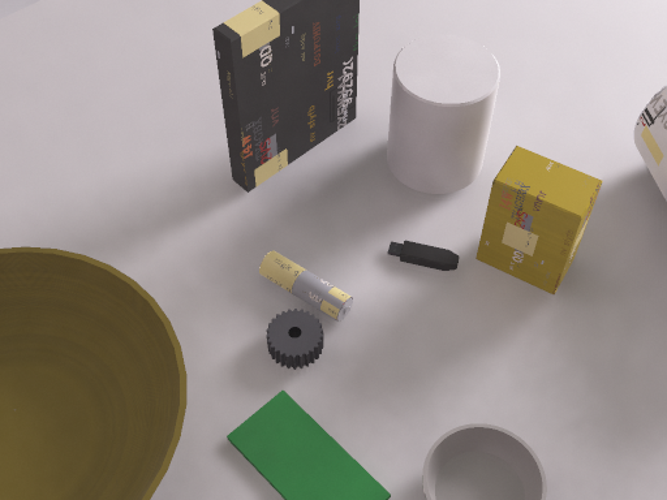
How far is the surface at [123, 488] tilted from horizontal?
39°.
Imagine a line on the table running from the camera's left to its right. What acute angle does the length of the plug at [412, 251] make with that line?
15°.
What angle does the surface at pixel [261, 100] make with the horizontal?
90°.
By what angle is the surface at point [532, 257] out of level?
90°.
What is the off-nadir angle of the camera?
37°.
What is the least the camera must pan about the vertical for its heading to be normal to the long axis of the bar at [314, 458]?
46°.
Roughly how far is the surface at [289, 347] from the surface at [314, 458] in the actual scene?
2 inches.
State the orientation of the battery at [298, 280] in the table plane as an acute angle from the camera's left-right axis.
36°.
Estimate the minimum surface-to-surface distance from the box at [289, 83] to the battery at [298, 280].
2 inches.
